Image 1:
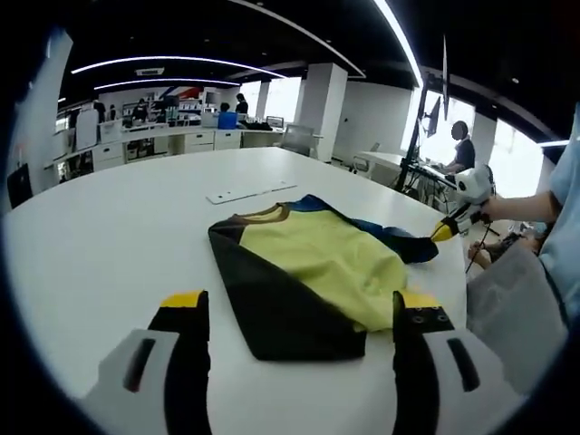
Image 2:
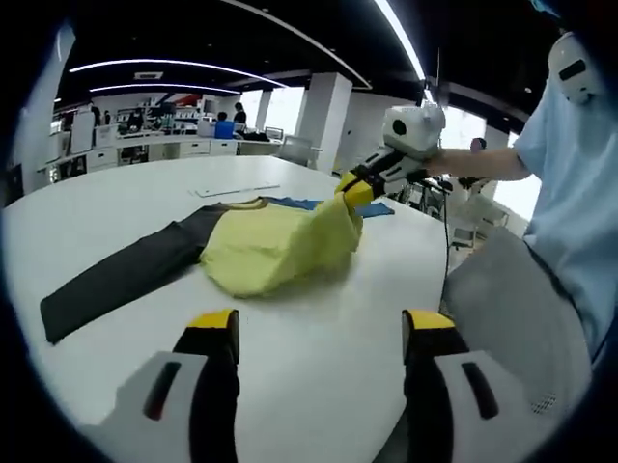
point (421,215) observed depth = 30.6 inches
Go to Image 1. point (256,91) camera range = 228.2 inches
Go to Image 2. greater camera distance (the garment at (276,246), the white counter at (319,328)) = the garment
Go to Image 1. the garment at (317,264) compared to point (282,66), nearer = the garment at (317,264)
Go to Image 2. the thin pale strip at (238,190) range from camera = 22.2 inches
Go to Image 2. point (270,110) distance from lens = 221.5 inches
